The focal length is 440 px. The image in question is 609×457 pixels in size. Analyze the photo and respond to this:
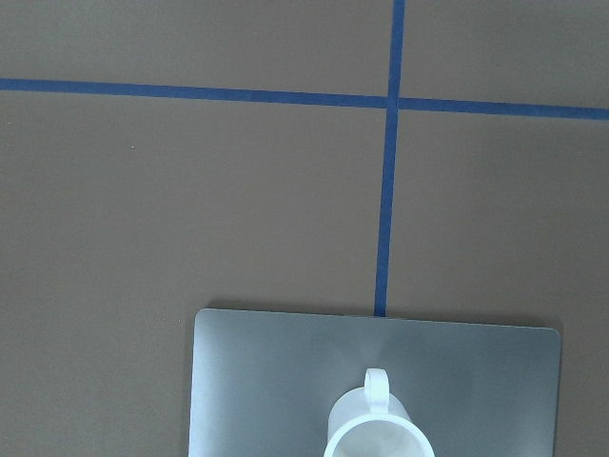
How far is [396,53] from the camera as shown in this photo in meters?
0.372

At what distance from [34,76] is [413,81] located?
0.327 m

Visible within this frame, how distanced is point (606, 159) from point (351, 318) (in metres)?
0.252

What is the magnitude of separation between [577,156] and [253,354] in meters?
0.318

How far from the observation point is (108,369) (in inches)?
15.07

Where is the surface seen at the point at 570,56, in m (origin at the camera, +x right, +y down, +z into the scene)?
(0.222, -0.145, 0.368)

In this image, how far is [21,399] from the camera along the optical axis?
385 millimetres

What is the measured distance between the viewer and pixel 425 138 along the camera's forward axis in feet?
1.224

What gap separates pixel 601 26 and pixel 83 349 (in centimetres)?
52.0

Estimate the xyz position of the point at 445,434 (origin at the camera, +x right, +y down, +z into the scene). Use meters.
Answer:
(0.116, 0.168, 0.364)

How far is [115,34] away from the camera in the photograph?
1.245 ft

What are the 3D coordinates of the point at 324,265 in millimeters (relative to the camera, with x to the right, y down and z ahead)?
(17, 30, 378)

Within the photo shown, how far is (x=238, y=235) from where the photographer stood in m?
0.380

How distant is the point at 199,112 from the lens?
1.242ft

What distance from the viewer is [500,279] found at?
37.3 cm

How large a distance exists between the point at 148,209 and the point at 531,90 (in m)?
0.340

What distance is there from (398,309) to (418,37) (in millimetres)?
231

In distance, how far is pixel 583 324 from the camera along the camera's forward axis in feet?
1.220
